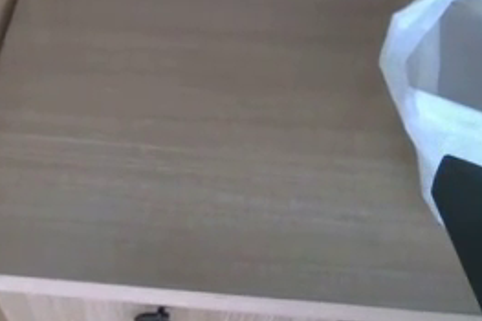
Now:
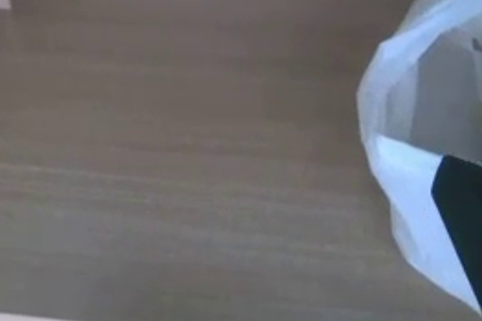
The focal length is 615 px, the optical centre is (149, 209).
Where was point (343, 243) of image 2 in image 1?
[376, 207]
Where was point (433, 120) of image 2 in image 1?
[458, 86]
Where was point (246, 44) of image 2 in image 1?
[271, 18]
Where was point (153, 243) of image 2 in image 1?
[191, 209]
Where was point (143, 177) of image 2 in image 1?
[178, 146]
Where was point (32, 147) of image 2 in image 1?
[66, 119]
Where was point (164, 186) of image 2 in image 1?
[198, 155]
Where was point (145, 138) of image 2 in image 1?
[177, 109]
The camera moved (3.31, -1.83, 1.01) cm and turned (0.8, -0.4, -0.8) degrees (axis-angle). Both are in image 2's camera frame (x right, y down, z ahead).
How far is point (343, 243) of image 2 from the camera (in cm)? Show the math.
Same point in image 1: (376, 207)
Lens distortion: small
Corrected for the turn = (376, 207) rotated by (-0.8, 0.4, 0.8) degrees = (381, 219)
Disparity in x = 381 - 343 = 38 px
Pixels from centre = 381 - 149 = 232 px
Depth = (focal length * move right - pixels from centre * move ahead) / disparity = (615 * 3.31 - 232 * 1.01) / 38 = (2035.65 - 234.32) / 38 = 1801.33 / 38 = 47.4 cm
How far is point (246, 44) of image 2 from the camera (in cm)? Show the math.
Same point in image 1: (271, 18)
Lens distortion: small
Corrected for the turn = (271, 18) rotated by (-0.8, 0.4, 0.8) degrees = (278, 29)
Disparity in x = 278 - 246 = 32 px
Pixels from centre = 278 - 149 = 129 px
Depth = (focal length * move right - pixels from centre * move ahead) / disparity = (615 * 3.31 - 129 * 1.01) / 32 = (2035.65 - 130.29) / 32 = 1905.36 / 32 = 59.5 cm
